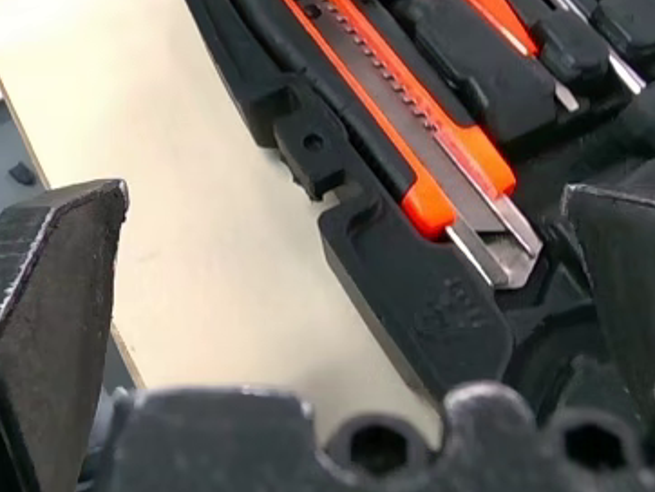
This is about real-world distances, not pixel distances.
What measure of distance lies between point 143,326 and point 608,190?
119mm

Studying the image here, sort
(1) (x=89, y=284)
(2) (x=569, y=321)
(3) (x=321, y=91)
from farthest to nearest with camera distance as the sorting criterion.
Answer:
1. (3) (x=321, y=91)
2. (2) (x=569, y=321)
3. (1) (x=89, y=284)

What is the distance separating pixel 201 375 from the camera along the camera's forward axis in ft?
0.567

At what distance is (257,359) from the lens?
17.4 cm

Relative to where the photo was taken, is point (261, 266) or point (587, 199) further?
point (261, 266)

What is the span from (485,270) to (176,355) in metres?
0.076

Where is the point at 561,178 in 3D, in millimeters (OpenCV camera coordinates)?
(62, -18, 190)

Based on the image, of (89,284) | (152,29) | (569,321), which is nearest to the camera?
(89,284)

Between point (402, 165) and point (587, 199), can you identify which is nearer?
point (587, 199)

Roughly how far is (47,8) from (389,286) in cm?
14.7

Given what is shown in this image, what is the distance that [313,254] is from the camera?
18.6 cm

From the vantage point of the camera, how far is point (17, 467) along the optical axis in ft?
0.214

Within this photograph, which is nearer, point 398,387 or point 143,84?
point 398,387

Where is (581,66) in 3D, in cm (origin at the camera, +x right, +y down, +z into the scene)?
(6.8, -4.8, 19.0)

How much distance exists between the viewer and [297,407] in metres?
0.054

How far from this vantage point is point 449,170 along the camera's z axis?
18.2 centimetres

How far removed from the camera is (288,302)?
0.591 feet

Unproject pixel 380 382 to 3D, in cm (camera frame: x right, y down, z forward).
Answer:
(1.3, 3.2, 17.1)

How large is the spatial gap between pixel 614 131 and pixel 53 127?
0.517 feet

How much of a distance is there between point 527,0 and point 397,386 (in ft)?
0.385

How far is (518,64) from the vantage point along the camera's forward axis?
18.9cm

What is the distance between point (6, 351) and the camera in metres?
0.062

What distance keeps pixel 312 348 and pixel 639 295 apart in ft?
0.324
